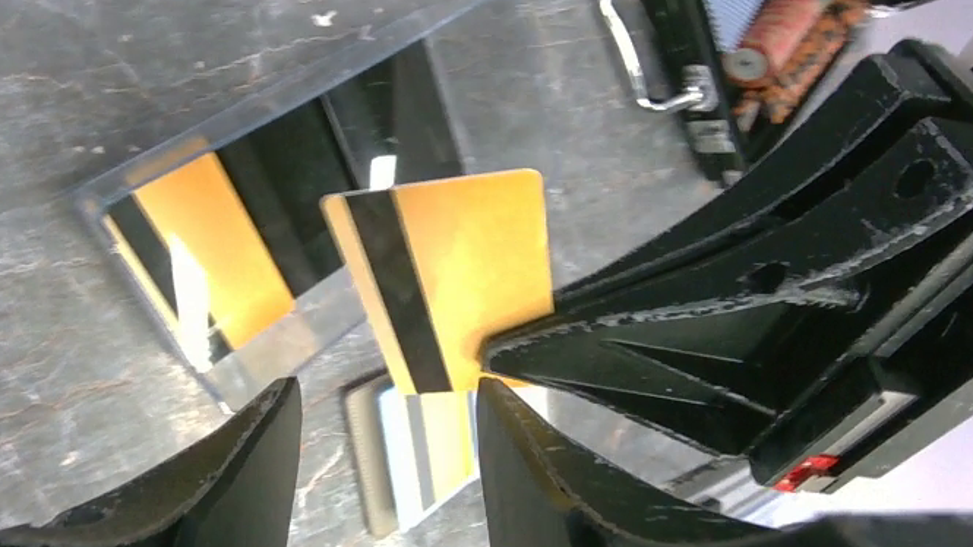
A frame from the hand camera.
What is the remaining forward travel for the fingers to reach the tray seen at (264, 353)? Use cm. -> 10.4cm
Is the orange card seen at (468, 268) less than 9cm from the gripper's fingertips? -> Yes
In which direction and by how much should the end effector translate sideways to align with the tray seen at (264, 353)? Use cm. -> 6.3cm to the left
